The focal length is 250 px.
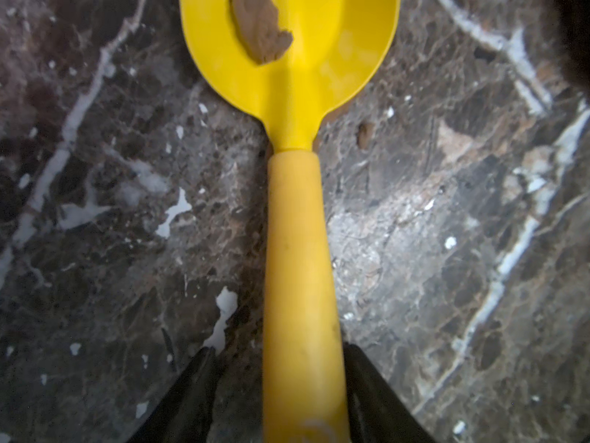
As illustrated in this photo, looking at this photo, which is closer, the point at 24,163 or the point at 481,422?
the point at 24,163

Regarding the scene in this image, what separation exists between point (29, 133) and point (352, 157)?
11.9cm

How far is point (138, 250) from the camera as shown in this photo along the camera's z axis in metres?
0.089

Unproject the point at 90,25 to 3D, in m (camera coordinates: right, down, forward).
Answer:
(-0.074, -0.066, 0.082)

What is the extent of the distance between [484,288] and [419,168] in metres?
0.053

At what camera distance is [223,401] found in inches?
3.81

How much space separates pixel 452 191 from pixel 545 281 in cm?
5.2

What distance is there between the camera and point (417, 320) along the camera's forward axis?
104 millimetres

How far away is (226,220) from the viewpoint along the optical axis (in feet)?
0.303

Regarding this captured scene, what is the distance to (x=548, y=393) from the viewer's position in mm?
113

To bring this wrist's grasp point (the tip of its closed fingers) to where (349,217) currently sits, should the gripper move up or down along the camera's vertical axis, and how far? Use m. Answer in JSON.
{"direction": "up", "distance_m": 0.050}

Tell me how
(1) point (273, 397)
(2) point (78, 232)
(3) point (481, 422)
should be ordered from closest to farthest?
(1) point (273, 397)
(2) point (78, 232)
(3) point (481, 422)

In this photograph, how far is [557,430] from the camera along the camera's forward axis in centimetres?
11.5

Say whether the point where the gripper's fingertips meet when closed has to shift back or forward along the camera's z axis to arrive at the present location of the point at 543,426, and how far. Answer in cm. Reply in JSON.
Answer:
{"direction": "forward", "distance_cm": 1.8}

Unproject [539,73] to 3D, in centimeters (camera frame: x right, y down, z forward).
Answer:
(9.4, -5.4, 10.3)

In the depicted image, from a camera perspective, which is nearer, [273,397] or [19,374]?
[273,397]

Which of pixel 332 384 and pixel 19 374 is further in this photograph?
pixel 19 374

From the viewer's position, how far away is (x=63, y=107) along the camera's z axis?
8.2 centimetres

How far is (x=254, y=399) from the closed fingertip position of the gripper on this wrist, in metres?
0.019

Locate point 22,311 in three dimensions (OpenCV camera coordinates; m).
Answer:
(-0.102, 0.032, 0.086)

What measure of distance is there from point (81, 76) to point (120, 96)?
0.049 ft

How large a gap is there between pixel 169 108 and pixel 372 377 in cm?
10.9

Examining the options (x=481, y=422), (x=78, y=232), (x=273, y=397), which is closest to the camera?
(x=273, y=397)

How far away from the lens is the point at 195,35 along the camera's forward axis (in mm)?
76

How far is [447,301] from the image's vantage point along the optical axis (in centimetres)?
10.5

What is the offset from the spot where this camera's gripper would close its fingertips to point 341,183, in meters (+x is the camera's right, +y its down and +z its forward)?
(0.025, -0.062, 0.000)

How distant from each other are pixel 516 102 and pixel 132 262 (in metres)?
0.158
